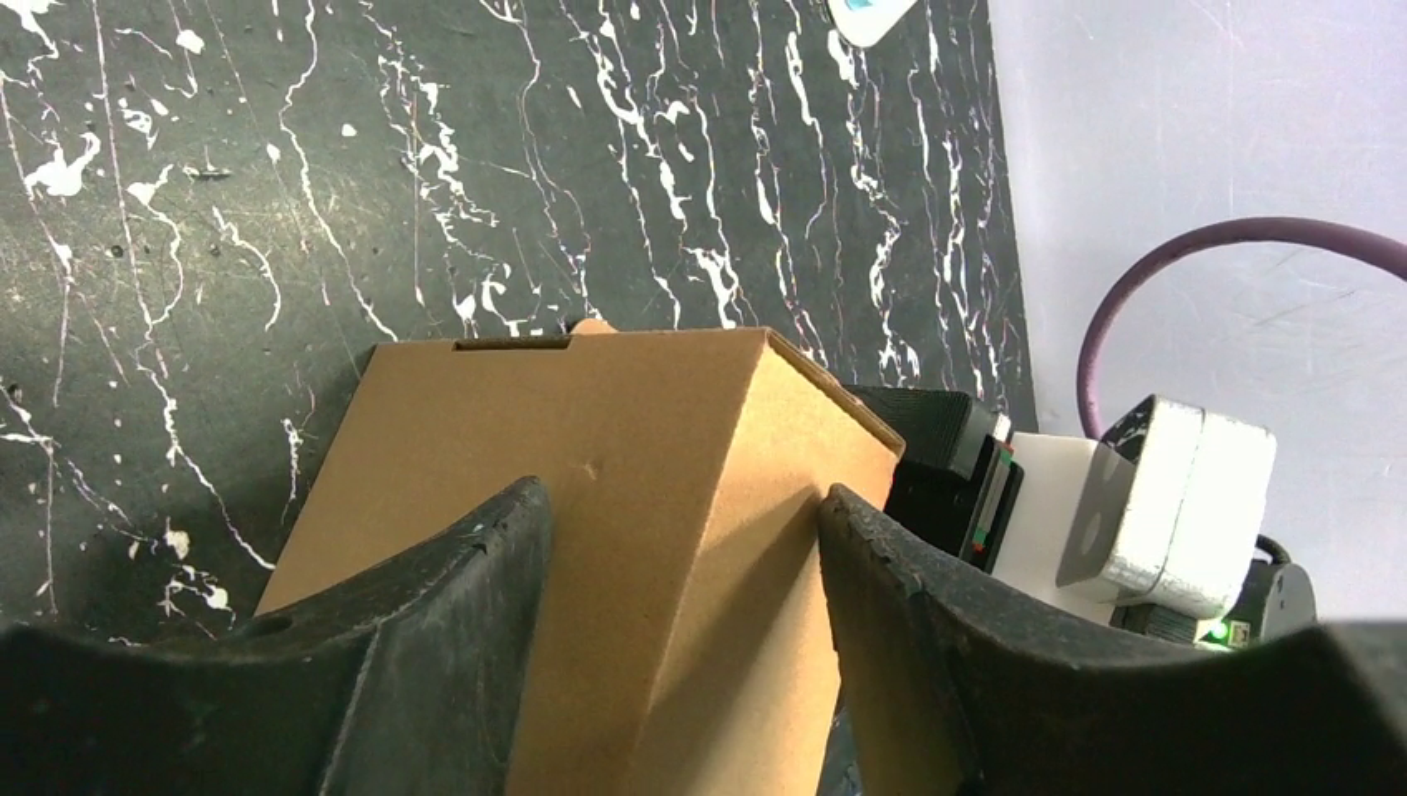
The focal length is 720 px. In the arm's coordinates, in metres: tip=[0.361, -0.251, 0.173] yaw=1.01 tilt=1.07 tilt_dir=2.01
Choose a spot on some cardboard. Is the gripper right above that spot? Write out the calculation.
Cardboard: at (686, 431)
Going straight down, the gripper lands at: (679, 490)
Error right in the image ≈ -0.007 m
Error up in the image ≈ 0.013 m
Image right, in the arm's axes = (cos(yaw), sin(yaw)) = (cos(1.01), sin(1.01)) = (0.532, 0.847)
Image up, in the arm's axes = (-sin(yaw), cos(yaw)) = (-0.847, 0.532)
Move = error right · image right + error up · image up = -0.007 · (0.532, 0.847) + 0.013 · (-0.847, 0.532) = (-0.015, 0.001) m
Goal = tip + move = (0.361, -0.251) + (-0.015, 0.001) = (0.346, -0.250) m
Distance to move = √((-0.015)² + 0.001²) = 0.015 m
Lined up (within 0.02 m)? 0.015 < 0.02, so yes
